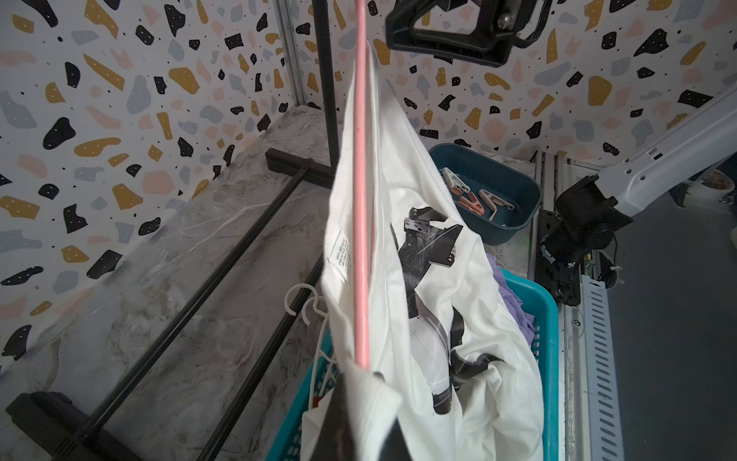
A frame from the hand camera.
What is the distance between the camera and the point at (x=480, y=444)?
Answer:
10.3in
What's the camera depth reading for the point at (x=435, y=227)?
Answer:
10.6in
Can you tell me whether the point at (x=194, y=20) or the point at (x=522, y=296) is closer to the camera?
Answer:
The point at (x=522, y=296)
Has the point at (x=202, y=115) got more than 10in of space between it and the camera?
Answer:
Yes
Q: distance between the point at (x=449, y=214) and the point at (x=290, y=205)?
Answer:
16.1in
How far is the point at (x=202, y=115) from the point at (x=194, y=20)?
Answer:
6.5in
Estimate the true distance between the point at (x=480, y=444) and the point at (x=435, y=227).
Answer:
8.3in
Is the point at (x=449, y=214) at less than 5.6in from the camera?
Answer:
No
